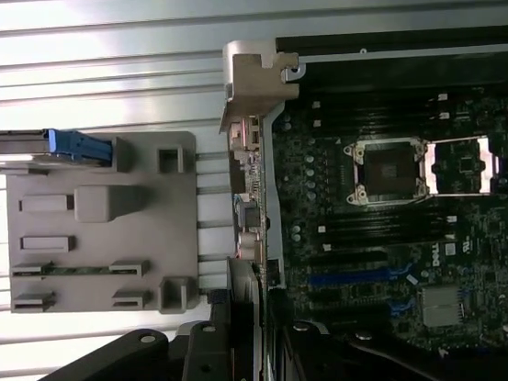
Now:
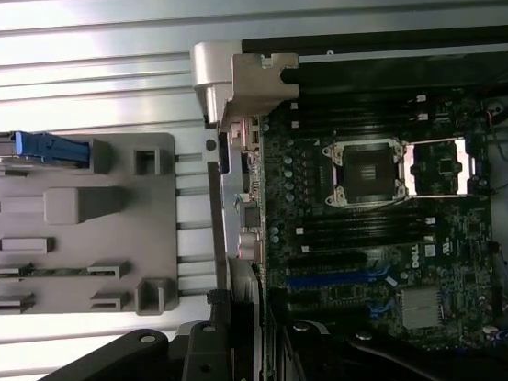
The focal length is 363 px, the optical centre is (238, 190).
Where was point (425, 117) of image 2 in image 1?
[447, 115]
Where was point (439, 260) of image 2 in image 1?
[459, 258]
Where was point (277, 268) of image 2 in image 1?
[298, 266]
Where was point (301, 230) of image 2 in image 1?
[323, 229]
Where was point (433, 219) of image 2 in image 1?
[454, 218]
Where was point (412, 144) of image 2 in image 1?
[433, 143]
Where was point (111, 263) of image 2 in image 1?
[132, 262]
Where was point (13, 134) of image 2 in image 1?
[46, 132]
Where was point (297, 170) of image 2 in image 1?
[318, 169]
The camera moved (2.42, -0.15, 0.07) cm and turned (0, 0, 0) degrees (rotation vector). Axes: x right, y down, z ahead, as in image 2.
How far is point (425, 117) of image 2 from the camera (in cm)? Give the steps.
Match in image 1: (447, 115)
Lens distortion: small
With the camera's turn undone = (447, 115) rotated by (0, 0, 0) degrees = (447, 115)
Shift in x = 447 - 425 = 22 px
Pixels from centre = 447 - 238 = 209 px
Depth = (focal length * move right - pixels from centre * move ahead) / shift = (363 * 2.42 - 209 * 0.07) / 22 = (878.46 - 14.63) / 22 = 863.83 / 22 = 39.3 cm
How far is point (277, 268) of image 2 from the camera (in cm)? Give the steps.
Match in image 1: (298, 266)
Lens distortion: small
With the camera's turn undone = (298, 266) rotated by (0, 0, 0) degrees = (298, 266)
Shift in x = 298 - 277 = 21 px
Pixels from centre = 298 - 238 = 60 px
Depth = (focal length * move right - pixels from centre * move ahead) / shift = (363 * 2.42 - 60 * 0.07) / 21 = (878.46 - 4.2) / 21 = 874.26 / 21 = 41.6 cm
